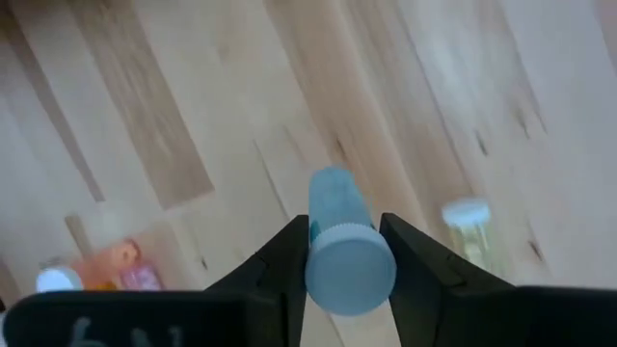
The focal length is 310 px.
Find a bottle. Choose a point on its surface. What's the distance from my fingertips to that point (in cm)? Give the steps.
Where the fingertips would meet: pixel (340, 228), depth ~ 10.9 cm
Bottle: pixel (350, 273), depth ~ 8.1 cm
Ahead = object depth - fingertip depth = 8.1 - 10.9 = -2.8 cm
Right of the fingertips ~ 0.0 cm
Down from the fingertips ~ 0.7 cm
Distance = sqrt(ahead**2 + right**2 + down**2) = sqrt((-2.8)**2 + 0.0**2 + 0.7**2) = 2.9 cm
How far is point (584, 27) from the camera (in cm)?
17.8
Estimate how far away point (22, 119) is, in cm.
24.4
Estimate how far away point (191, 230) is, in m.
0.236
